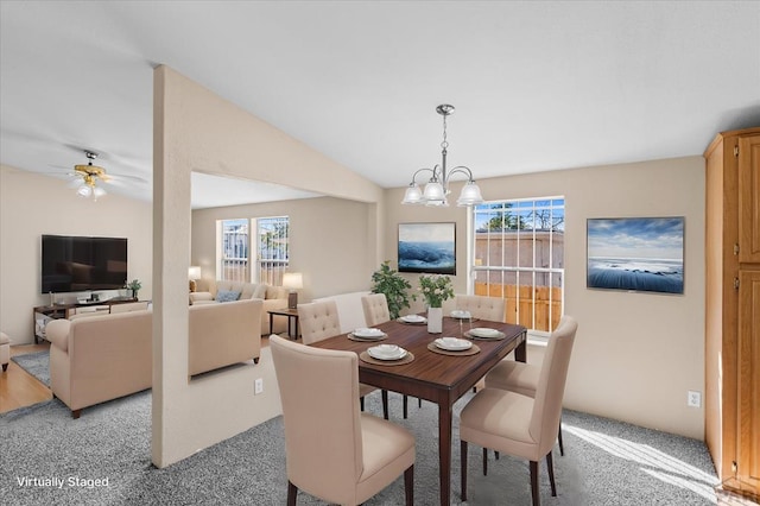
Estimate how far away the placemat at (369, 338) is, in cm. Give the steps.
Opposite edges: (347, 337), (387, 337)
Physical size ≈ 28.9 cm
Size in the image = 387 - 347 = 40 px
Focal length ≈ 360 px
Depth = focal length × physical size / size in the image = 360 × 28.9 / 40 = 260.1 cm
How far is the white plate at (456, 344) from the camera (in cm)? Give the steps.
Opposite edges: (433, 343), (473, 345)
Physical size ≈ 25.9 cm
Size in the image = √((473 - 433)² + (345 - 343)²) = 40 px
Depth = focal length × physical size / size in the image = 360 × 25.9 / 40 = 233.1 cm
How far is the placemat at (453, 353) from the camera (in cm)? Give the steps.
Opposite edges: (427, 348), (480, 351)
Physical size ≈ 33.5 cm
Size in the image = √((480 - 427)² + (351 - 348)²) = 53 px
Depth = focal length × physical size / size in the image = 360 × 33.5 / 53 = 227.5 cm
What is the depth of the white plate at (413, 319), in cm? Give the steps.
Opposite edges: (397, 319), (426, 319)
Physical size ≈ 26.3 cm
Size in the image = 426 - 397 = 29 px
Depth = focal length × physical size / size in the image = 360 × 26.3 / 29 = 326.5 cm
